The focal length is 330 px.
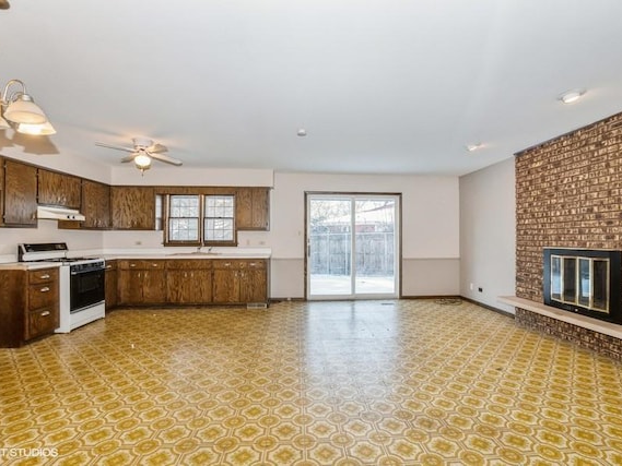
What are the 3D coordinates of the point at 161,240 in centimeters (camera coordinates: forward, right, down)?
(659, -295, 15)

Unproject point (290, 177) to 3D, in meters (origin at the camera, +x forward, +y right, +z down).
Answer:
(6.78, -0.42, -1.13)

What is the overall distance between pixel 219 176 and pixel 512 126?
4886 mm

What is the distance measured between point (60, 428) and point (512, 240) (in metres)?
5.96

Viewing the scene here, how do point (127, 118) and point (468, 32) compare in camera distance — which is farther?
point (127, 118)

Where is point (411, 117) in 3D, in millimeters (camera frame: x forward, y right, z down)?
(3637, 1103, -1270)

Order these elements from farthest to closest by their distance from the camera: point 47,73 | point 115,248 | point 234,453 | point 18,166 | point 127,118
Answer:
point 115,248 > point 18,166 > point 127,118 > point 47,73 > point 234,453

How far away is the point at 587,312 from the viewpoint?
3838 millimetres

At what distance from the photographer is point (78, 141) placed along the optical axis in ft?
15.1

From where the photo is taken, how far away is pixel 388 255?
279 inches

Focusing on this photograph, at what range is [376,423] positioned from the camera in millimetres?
2412

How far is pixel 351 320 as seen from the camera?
208 inches

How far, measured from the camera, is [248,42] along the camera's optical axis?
89.5 inches

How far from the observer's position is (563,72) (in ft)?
8.62

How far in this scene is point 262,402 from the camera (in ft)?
8.93

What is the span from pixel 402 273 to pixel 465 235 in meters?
1.49

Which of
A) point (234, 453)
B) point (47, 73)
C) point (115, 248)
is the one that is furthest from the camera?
point (115, 248)

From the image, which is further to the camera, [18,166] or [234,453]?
[18,166]

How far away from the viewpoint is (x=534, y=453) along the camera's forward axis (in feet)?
6.80

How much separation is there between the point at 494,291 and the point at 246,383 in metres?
4.73

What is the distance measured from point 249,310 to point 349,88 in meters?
4.30

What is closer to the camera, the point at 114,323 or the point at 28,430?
the point at 28,430

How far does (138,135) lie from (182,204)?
251 centimetres
